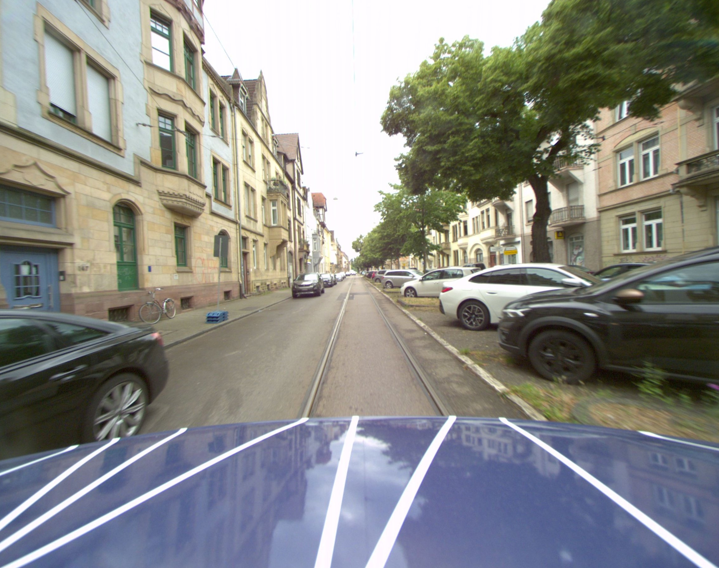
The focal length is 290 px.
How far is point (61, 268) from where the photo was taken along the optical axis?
6.88 m

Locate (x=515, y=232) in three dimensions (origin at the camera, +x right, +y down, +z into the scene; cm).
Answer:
(1439, -476, 2649)

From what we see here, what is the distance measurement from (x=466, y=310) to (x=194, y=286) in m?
11.2

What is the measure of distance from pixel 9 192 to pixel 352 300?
41.5 feet

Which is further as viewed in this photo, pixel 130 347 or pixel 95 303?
pixel 95 303

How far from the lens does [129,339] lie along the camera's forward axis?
329cm

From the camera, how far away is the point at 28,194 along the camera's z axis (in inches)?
242

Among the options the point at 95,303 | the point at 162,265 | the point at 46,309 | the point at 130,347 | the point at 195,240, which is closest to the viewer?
the point at 130,347

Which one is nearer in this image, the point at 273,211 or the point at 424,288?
the point at 424,288

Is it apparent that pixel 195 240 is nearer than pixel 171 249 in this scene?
No

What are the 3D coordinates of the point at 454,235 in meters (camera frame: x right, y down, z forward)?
(14.53, -7.43, 44.04)

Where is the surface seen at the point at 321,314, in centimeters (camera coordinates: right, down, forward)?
(-152, 118, 1130)

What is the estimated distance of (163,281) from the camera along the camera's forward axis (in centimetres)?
1031

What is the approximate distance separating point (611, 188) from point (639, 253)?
412 centimetres

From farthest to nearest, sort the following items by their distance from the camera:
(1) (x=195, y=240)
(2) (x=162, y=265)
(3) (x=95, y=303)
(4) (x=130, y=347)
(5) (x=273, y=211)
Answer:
(5) (x=273, y=211), (1) (x=195, y=240), (2) (x=162, y=265), (3) (x=95, y=303), (4) (x=130, y=347)

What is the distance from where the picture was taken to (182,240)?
39.1 feet

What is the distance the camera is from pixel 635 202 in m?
15.2

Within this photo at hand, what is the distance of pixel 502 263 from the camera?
29.2 metres

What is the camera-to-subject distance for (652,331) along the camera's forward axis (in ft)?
9.52

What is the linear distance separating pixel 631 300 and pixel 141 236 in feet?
39.3

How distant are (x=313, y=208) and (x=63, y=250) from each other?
43.7 metres

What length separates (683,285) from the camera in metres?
2.84

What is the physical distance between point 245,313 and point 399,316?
688cm
